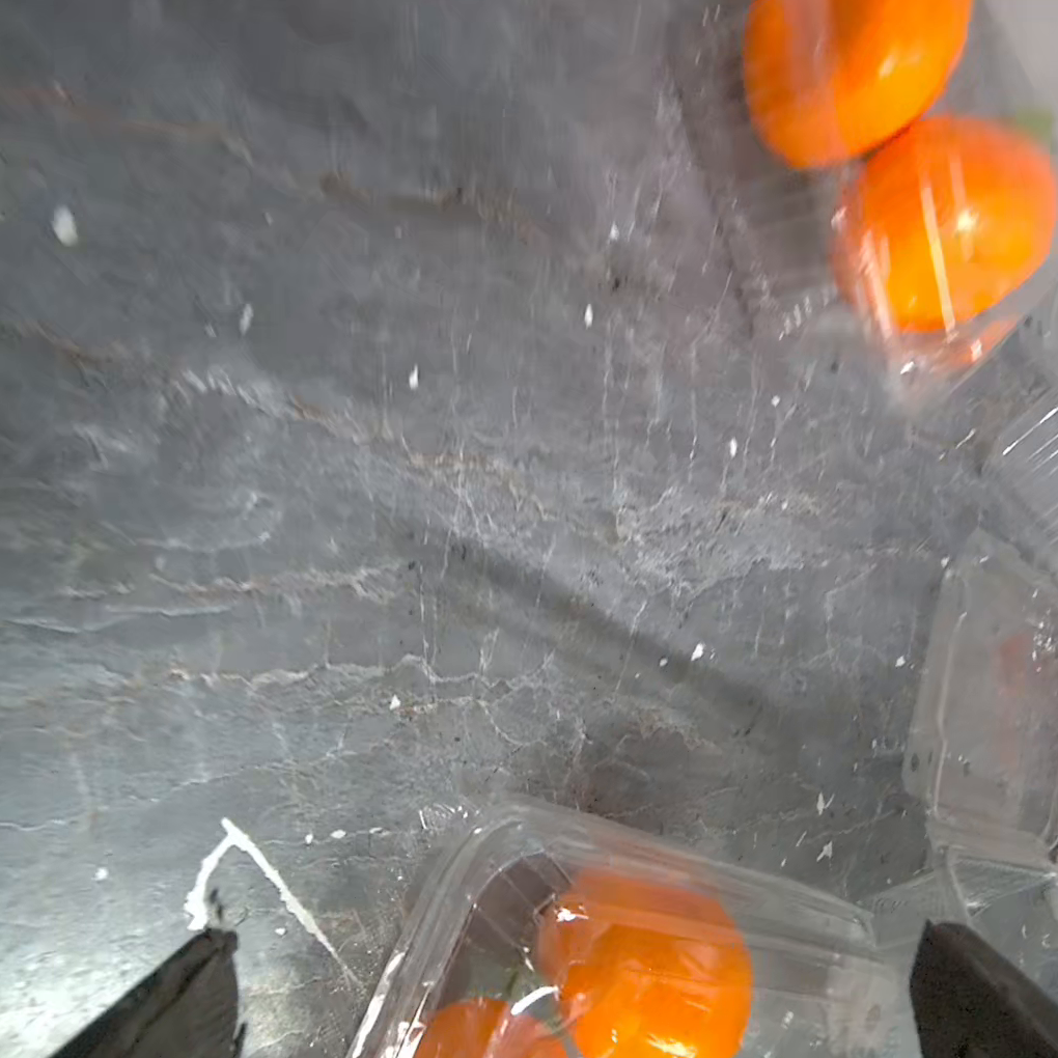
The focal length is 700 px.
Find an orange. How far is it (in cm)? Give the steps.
Location: (851, 55)
Edge pixels: (744, 78), (948, 78)
Size in pixels = 948 - 744 = 204 px
Real size ≈ 5.5 cm
Depth = focal length · real size / size in pixels = 700 · 5.5 / 204 = 18.9 cm
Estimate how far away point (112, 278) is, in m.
0.139
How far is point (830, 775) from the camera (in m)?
0.310
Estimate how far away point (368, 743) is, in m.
0.183
